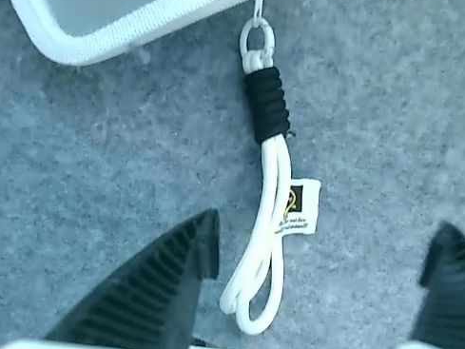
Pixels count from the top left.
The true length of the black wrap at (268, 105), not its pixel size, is three centimetres.
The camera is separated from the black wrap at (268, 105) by nineteen centimetres.
